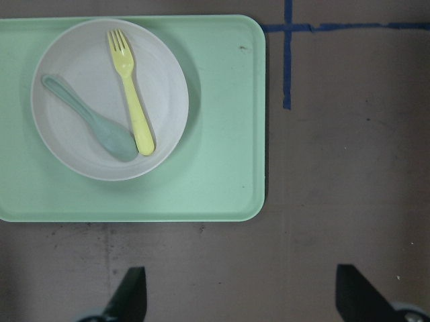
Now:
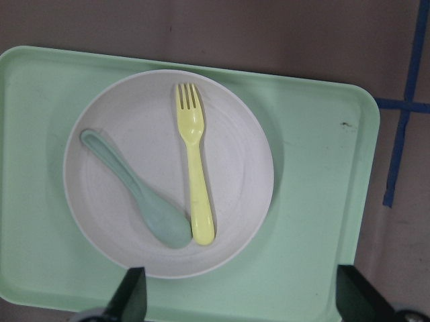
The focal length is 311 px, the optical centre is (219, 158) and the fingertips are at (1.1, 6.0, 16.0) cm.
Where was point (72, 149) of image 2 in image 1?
[37, 92]
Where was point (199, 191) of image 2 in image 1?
[136, 112]
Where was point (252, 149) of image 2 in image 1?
[172, 75]
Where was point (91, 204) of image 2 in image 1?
[57, 134]
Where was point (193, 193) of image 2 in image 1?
[132, 114]
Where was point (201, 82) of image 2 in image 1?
[126, 27]
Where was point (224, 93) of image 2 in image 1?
[144, 33]
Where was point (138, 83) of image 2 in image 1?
[77, 33]
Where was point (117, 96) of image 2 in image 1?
[64, 46]
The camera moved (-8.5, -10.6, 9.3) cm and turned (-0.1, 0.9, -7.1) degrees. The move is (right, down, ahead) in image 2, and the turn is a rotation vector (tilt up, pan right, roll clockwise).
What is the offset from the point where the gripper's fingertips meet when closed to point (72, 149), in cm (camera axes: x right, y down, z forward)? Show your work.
Match in image 1: (37, 92)
Lens distortion: small
With the camera's turn undone = (37, 92) rotated by (0.1, -0.9, 7.1) degrees = (40, 68)
Parallax in y = 68 - 149 = -81 px
Pixels from centre = 68 - 158 = -90 px
Depth = (focal length * move down - pixels from centre * move ahead) / parallax = (311 * (-10.6) - (-90) * 9.3) / (-81) = (-3296.6 - (-837)) / (-81) = -2459.6 / (-81) = 30.4 cm
Right of the camera = (x - centre x) * depth / focal length = (72 - 219) * 30.4 / 311 = -14.4 cm
Down from the camera = (y - centre y) * depth / focal length = (149 - 158) * 30.4 / 311 = -0.9 cm
Offset = (right, down, depth) - fingertips = (-14.4, -0.9, 30.4) - (1.1, 6.0, 16.0) = (-15.5, -6.9, 14.4) cm
Is that point where the fingertips would close? no
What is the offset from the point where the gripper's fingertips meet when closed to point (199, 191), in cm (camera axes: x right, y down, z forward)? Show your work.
Match in image 1: (136, 112)
Lens distortion: small
With the camera's turn undone = (136, 112) rotated by (0.1, -0.9, 7.1) degrees = (137, 101)
Parallax in y = 101 - 191 = -90 px
Pixels from centre = 101 - 158 = -57 px
Depth = (focal length * move down - pixels from centre * move ahead) / parallax = (311 * (-10.6) - (-57) * 9.3) / (-90) = (-3296.6 - (-530.1)) / (-90) = -2766.5 / (-90) = 30.7 cm
Right of the camera = (x - centre x) * depth / focal length = (199 - 219) * 30.7 / 311 = -2.0 cm
Down from the camera = (y - centre y) * depth / focal length = (191 - 158) * 30.7 / 311 = 3.3 cm
Offset = (right, down, depth) - fingertips = (-2.0, 3.3, 30.7) - (1.1, 6.0, 16.0) = (-3.1, -2.7, 14.7) cm
Is that point where the fingertips would close? no
